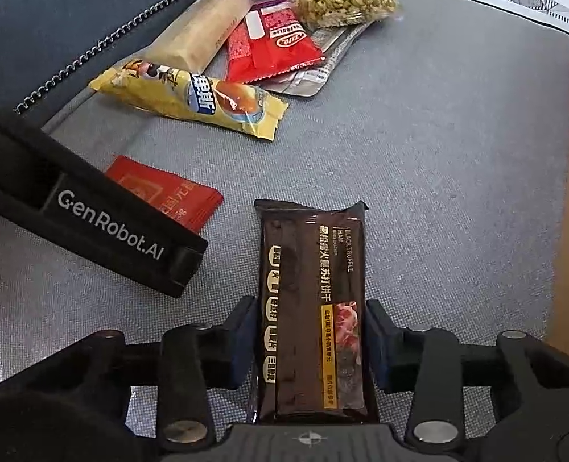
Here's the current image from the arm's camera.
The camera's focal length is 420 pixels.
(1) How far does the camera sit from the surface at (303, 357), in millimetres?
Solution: 131
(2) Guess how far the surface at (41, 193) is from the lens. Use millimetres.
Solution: 83
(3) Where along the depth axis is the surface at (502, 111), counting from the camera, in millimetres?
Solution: 247
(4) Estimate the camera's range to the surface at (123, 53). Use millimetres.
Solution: 287
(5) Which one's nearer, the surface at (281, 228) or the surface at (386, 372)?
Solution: surface at (386, 372)
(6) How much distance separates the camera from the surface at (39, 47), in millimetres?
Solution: 218
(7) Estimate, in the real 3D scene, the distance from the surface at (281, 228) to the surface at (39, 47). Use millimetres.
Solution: 200
